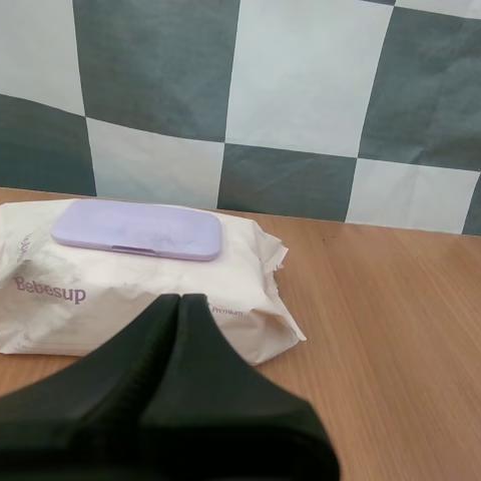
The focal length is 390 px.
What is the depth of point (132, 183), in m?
0.44
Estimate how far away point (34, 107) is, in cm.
40.8
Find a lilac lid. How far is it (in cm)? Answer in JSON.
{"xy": [137, 227], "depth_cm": 25.7}
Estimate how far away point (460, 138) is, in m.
0.44
